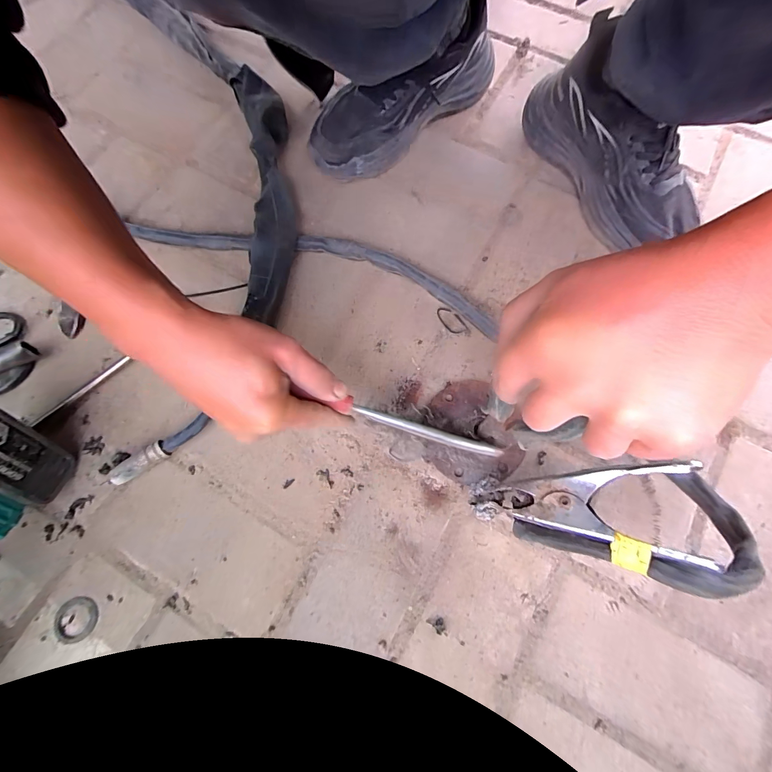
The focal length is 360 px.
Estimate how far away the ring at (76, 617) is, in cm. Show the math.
Edges: (76, 596), (76, 643)
Real size ≈ 4.1 cm
Apparent size = 643 − 596 = 47 px
Depth = focal length × real size / apparent size = 360 × 4.1 / 47 = 31.4 cm
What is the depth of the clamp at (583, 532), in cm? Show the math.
Edges: (487, 480), (765, 572)
Real size ≈ 23.8 cm
Apparent size = √((765 − 487)² + (572 − 480)²) = 293 px
Depth = focal length × real size / apparent size = 360 × 23.8 / 293 = 29.2 cm
